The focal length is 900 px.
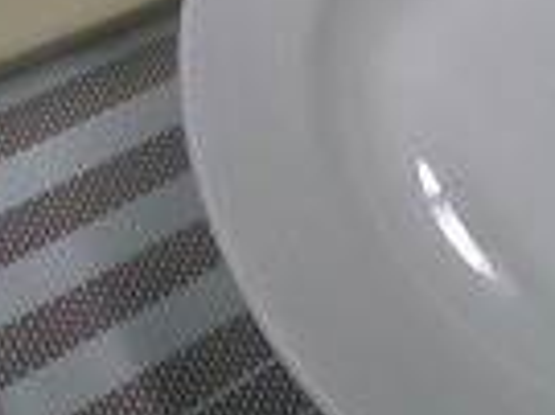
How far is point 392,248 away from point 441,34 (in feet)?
0.218

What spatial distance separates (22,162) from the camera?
7.84 inches

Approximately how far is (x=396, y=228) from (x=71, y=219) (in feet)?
0.235

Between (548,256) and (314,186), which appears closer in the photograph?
(314,186)

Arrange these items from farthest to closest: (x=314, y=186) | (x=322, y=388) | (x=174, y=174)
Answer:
(x=174, y=174) > (x=314, y=186) > (x=322, y=388)

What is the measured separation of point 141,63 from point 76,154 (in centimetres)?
2.9

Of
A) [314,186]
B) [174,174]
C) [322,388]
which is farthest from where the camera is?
[174,174]

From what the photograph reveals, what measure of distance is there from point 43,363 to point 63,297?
1.4 cm

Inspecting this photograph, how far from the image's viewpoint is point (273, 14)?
0.193 meters

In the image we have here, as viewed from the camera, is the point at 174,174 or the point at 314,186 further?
the point at 174,174

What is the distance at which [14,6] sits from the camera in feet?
0.692

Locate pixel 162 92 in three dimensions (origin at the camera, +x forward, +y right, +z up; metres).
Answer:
(0.214, -0.028, 0.028)

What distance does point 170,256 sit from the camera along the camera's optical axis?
199mm

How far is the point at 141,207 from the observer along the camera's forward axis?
0.661 ft

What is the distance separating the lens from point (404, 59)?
224 millimetres

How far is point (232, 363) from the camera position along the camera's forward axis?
192 millimetres

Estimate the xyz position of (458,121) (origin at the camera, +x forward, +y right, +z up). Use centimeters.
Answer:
(22.2, 4.4, 2.2)

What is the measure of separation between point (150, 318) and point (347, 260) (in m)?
0.044

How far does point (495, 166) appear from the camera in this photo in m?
0.220

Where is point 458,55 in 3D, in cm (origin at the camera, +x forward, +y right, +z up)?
(22.9, 4.6, 3.9)

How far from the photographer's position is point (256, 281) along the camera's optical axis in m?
0.166

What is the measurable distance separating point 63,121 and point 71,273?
0.121 ft
